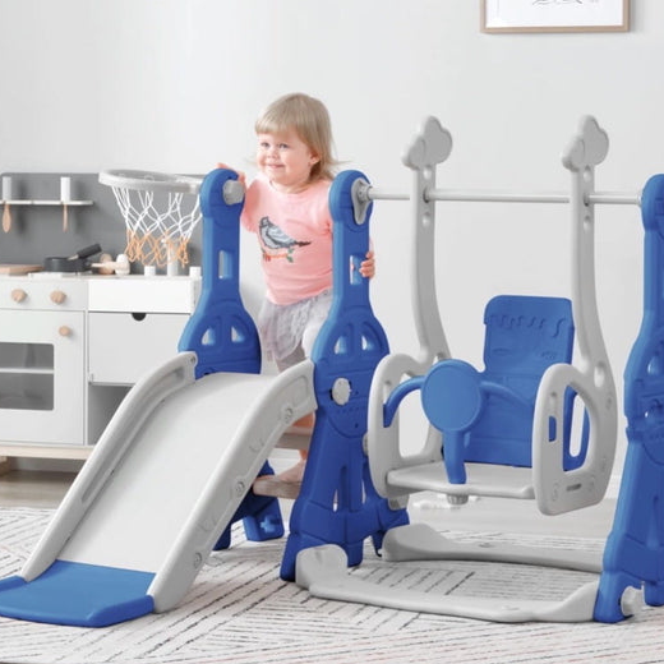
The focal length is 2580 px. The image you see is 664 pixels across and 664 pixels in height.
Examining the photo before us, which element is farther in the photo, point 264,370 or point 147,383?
point 264,370

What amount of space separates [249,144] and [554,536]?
1960 millimetres

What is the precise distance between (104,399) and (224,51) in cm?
114

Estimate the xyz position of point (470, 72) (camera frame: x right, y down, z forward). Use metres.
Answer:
(0.41, -0.76, 7.57)

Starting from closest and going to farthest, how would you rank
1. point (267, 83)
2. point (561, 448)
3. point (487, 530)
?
point (561, 448), point (487, 530), point (267, 83)

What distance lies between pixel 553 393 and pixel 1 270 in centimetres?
307

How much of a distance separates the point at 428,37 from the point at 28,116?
1400mm

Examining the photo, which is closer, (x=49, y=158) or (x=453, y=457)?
(x=453, y=457)

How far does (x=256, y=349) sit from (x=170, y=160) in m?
2.03

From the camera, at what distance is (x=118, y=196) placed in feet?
26.8

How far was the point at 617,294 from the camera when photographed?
7442 mm

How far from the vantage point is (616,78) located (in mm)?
7393

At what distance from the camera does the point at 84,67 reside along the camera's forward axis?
8128 mm

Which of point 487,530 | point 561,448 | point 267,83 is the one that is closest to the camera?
point 561,448

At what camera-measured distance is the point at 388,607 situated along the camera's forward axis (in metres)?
5.07

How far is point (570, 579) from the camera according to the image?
562 centimetres

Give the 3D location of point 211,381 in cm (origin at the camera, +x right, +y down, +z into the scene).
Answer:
(-27, 11, 577)

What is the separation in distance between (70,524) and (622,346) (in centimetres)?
257

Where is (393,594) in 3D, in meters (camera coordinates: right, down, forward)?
(0.12, 0.52, 5.11)

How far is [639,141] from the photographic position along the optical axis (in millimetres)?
7387

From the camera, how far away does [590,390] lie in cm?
524

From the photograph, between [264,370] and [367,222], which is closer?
[367,222]

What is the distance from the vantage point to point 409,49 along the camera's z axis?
25.1 feet
